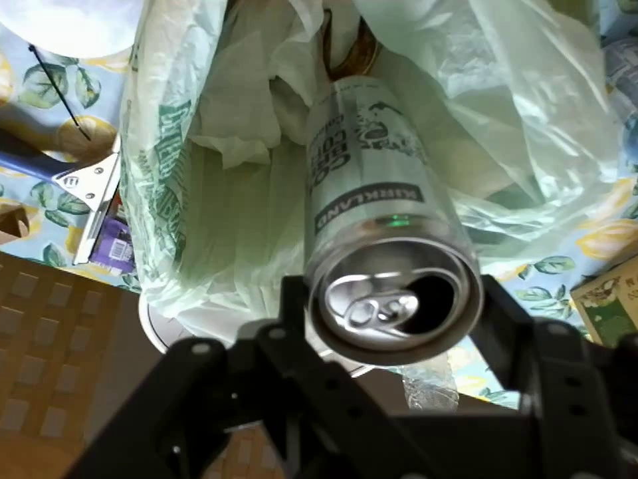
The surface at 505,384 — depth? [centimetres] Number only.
14.0
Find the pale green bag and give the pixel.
157,199
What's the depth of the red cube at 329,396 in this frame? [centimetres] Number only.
Red cube not found
